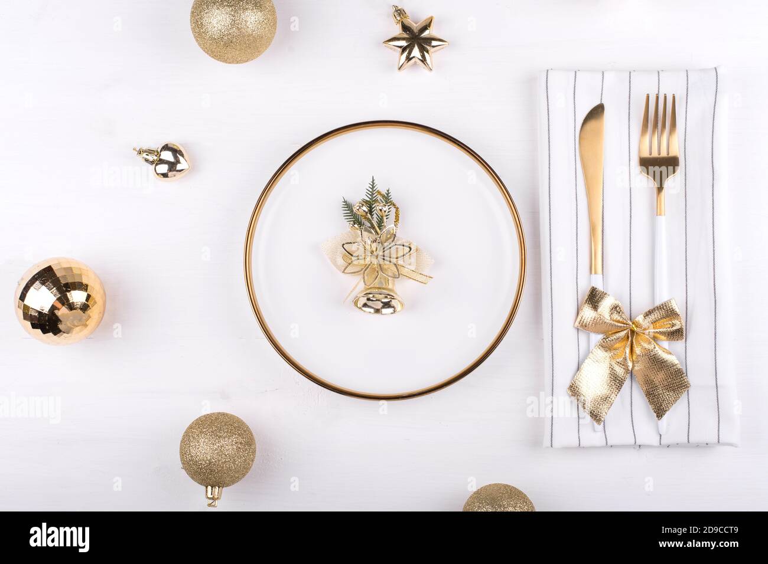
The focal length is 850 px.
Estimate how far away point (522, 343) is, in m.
0.583
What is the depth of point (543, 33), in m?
0.587
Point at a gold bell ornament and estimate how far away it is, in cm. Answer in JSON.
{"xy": [376, 252], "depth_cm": 55.8}
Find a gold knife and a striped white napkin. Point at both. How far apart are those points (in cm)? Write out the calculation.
Gold knife: at (594, 193), depth: about 57.0 cm
Striped white napkin: at (637, 246), depth: about 57.2 cm
Difference across the image: about 4.6 cm
Depth difference = 57.2 - 57.0 = 0.2 cm
Total distance = sqrt(difference across the image^2 + depth difference^2) = sqrt(4.6^2 + 0.2^2) = 4.6 cm
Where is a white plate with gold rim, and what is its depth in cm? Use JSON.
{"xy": [429, 219], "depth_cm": 57.3}
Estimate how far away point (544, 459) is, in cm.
58.2
